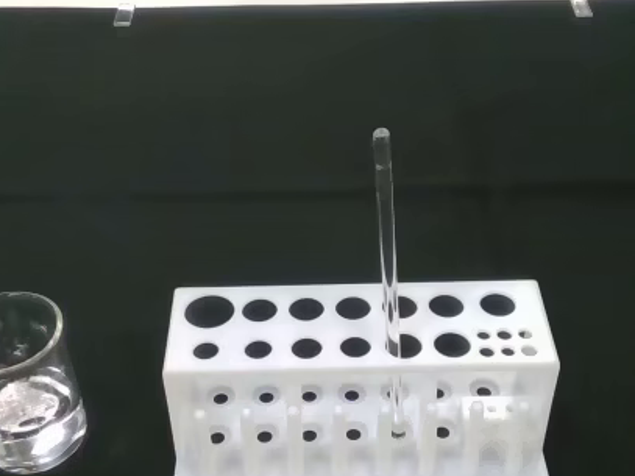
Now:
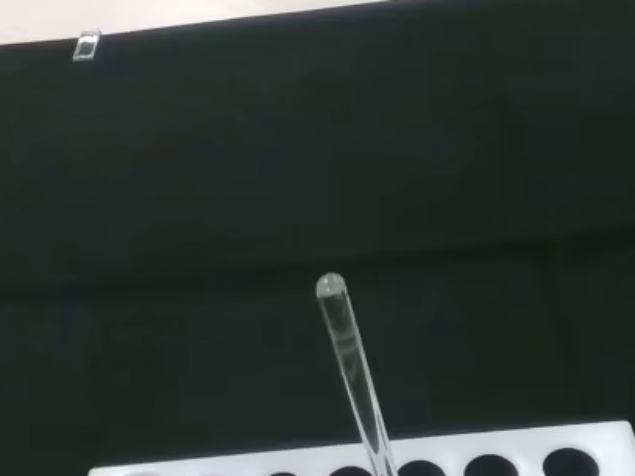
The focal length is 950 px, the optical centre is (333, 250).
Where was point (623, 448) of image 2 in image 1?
[531, 295]
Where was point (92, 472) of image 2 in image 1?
[177, 290]
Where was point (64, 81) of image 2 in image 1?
[108, 41]
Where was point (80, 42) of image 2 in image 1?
[118, 11]
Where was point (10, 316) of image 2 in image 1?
[78, 210]
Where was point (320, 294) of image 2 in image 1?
[376, 139]
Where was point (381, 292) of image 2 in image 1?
[364, 213]
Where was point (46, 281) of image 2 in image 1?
[104, 188]
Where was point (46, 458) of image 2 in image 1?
[115, 305]
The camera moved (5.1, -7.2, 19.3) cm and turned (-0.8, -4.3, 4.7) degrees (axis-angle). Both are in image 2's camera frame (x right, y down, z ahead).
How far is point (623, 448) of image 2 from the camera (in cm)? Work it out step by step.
In image 1: (531, 295)
Lens distortion: small
Corrected for the turn = (531, 295) rotated by (0.8, 4.3, -4.7) degrees = (609, 263)
Parallax in y = 263 − 448 = -185 px
Pixels from centre = 263 − 250 = 13 px
Depth = (focal length × move down − pixels from centre × move ahead) ÷ parallax = (950 × (-7.2) − 13 × 19.3) ÷ (-185) = (-6840 − 250.9) ÷ (-185) = -7090.9 ÷ (-185) = 38.3 cm
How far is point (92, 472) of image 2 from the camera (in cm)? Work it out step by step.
In image 1: (177, 290)
Lens distortion: small
Corrected for the turn = (177, 290) rotated by (0.8, 4.3, -4.7) degrees = (253, 286)
Parallax in y = 286 − 472 = -186 px
Pixels from centre = 286 − 250 = 36 px
Depth = (focal length × move down − pixels from centre × move ahead) ÷ parallax = (950 × (-7.2) − 36 × 19.3) ÷ (-186) = (-6840 − 694.8) ÷ (-186) = -7534.8 ÷ (-186) = 40.5 cm
